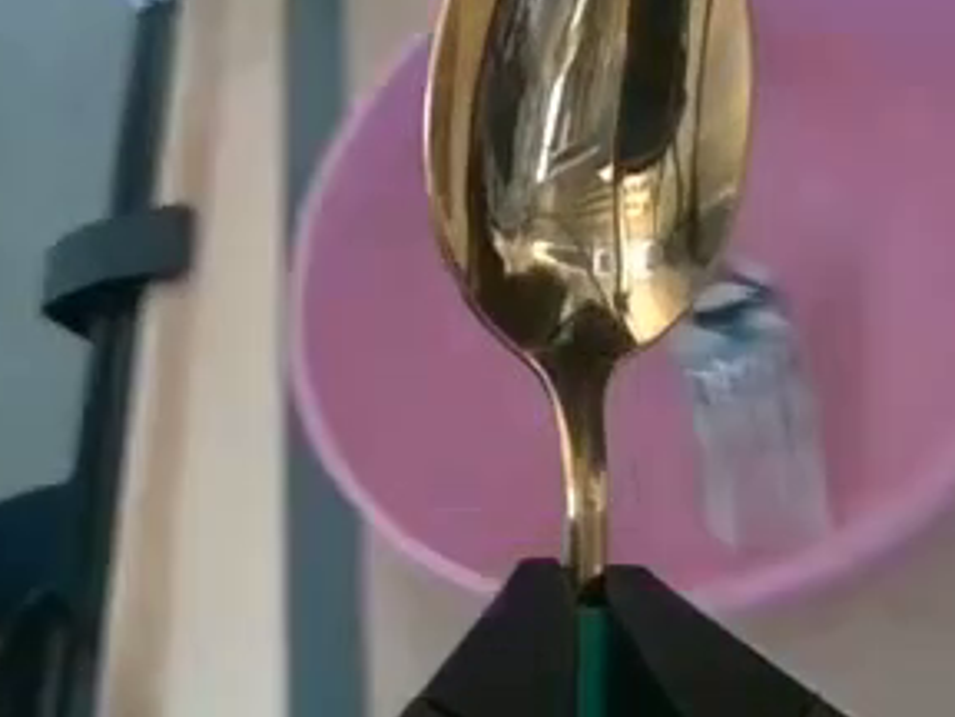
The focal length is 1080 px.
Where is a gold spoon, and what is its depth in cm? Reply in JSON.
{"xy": [595, 24], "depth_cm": 10.2}
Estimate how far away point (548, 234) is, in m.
0.104
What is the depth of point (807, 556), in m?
0.176
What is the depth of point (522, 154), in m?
0.103
